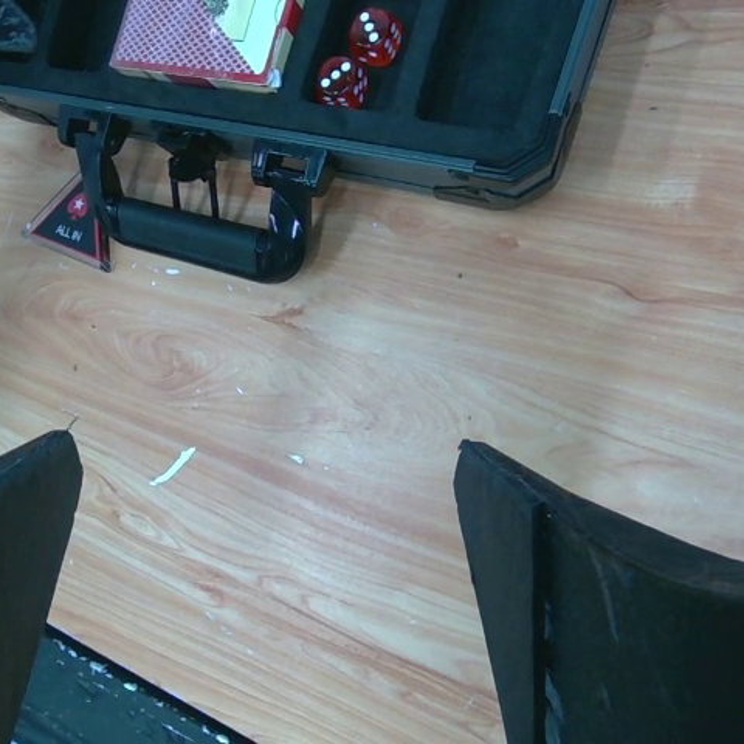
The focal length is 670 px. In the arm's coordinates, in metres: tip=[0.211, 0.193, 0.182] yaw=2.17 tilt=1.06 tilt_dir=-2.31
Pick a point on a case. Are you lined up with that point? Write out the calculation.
Case: pixel (459, 132)
Spot straight below the gripper: (425, 454)
Offset right in the image ≈ 0.029 m
Offset up in the image ≈ 0.123 m
Image right, in the arm's axes = (cos(yaw), sin(yaw)) = (cos(2.17), sin(2.17)) = (-0.564, 0.826)
Image up, in the arm's axes = (-sin(yaw), cos(yaw)) = (-0.826, -0.564)
Move = offset right × image right + offset up × image up = 0.029 × (-0.564, 0.826) + 0.123 × (-0.826, -0.564) = (-0.118, -0.045) m
New position = tip + move = (0.211, 0.193) + (-0.118, -0.045) = (0.093, 0.148) m
Length of the move = √((-0.118)² + (-0.045)²) = 0.126 m
Lined up (within 0.02 m)? 0.126 ≥ 0.02, so no
